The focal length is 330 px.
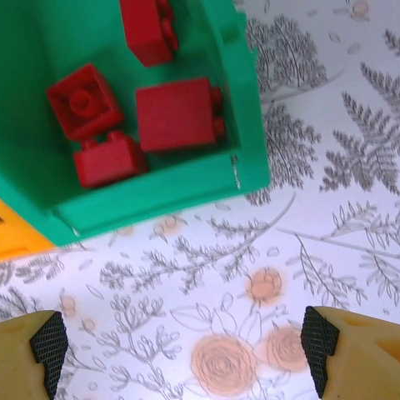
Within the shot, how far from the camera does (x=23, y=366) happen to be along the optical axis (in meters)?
0.068

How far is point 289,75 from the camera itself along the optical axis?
18.7cm

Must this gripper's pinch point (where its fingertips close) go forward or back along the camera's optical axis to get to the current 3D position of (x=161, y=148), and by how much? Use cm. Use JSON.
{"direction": "forward", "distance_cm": 7.1}

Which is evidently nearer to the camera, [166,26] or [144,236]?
[166,26]

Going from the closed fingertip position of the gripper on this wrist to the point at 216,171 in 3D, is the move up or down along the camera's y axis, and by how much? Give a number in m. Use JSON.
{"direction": "up", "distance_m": 0.049}

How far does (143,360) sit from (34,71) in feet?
0.623

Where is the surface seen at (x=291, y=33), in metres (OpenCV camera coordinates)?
(0.052, -0.094, 0.186)

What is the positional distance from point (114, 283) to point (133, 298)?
16mm

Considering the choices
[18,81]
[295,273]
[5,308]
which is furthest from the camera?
[5,308]

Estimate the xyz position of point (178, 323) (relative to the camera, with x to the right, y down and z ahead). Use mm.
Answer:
(-14, 77, 201)

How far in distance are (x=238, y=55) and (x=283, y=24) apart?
0.305 ft

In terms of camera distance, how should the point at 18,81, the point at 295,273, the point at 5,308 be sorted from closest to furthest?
the point at 18,81, the point at 295,273, the point at 5,308

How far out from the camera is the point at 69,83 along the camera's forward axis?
18.0cm

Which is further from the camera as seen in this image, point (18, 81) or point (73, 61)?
point (73, 61)

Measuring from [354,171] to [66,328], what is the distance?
0.204m

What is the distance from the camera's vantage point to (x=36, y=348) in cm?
7.4

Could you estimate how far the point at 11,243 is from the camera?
178 mm

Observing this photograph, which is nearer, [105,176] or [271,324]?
[105,176]

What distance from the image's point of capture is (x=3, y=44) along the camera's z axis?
0.529 feet

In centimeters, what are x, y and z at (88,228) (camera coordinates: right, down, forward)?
(-5.9, 1.5, 17.0)

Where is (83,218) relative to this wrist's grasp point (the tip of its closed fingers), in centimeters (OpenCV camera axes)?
(-5.6, -2.6, 7.2)

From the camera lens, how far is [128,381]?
0.680 ft

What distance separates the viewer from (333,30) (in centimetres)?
18.3

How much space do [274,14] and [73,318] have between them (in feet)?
0.740

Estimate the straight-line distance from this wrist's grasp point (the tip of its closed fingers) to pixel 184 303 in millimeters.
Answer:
111

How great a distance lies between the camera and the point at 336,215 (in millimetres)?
186

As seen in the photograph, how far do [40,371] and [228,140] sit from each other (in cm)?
12.8
